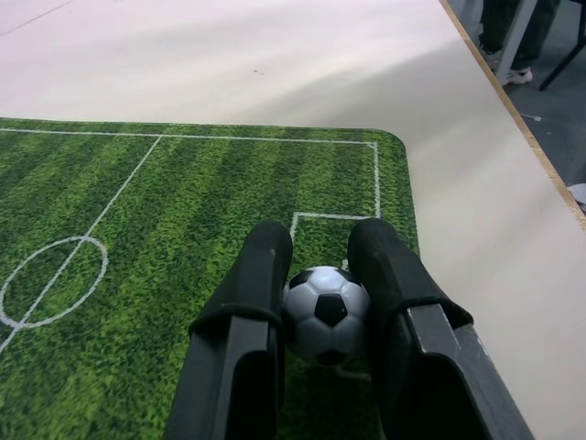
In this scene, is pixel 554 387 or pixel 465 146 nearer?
pixel 554 387

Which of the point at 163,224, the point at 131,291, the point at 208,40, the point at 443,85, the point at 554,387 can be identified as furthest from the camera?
the point at 208,40

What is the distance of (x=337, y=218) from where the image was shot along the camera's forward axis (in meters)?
0.136

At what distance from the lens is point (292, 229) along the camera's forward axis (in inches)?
5.27

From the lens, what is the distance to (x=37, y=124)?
0.224 m

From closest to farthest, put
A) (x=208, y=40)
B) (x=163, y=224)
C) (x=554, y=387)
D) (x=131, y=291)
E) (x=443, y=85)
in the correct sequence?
(x=554, y=387) → (x=131, y=291) → (x=163, y=224) → (x=443, y=85) → (x=208, y=40)

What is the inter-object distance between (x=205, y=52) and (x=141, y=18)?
0.551 ft

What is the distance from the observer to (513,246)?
0.122 m

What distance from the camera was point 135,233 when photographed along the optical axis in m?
0.141

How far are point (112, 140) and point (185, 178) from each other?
0.214 feet

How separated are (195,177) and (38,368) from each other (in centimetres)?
9.2

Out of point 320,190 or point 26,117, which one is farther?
point 26,117

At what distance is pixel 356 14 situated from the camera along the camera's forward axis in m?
0.335

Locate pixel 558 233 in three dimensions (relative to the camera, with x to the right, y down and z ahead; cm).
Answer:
(9.3, 0.4, 12.4)

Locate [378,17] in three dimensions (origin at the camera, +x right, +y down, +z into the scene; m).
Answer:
(0.077, -0.181, 0.320)

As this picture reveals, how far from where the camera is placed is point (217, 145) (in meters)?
0.183

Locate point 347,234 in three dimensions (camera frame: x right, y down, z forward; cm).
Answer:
(2.0, 0.5, 13.0)

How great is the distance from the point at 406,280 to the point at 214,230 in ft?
0.279

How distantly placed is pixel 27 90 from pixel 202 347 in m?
0.310

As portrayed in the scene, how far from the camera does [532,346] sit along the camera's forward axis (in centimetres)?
9.6

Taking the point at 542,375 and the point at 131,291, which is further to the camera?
the point at 131,291

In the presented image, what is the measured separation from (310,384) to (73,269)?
0.311 ft

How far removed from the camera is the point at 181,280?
0.399ft
